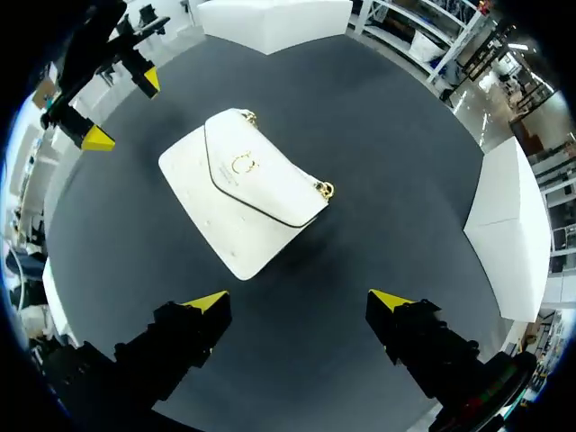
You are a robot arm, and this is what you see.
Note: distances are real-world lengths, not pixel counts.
The Euclidean distance from the point at (155, 156) to the point at (370, 217) measures 38.3 cm.
The distance between the lens and the point at (319, 79) is 30.7 cm.
From the viewpoint of this photo, the point at (265, 337) is 22.7 cm away.
The distance from the point at (356, 174) to the point at (139, 274) is 38.9 cm.
Judging by eye, the point at (139, 274) is 22.8 cm from the camera.
The estimated distance from the point at (319, 79) to the point at (265, 337) is 46.7 cm.
From where the picture was taken, the point at (155, 156) is about 26.2 cm away.
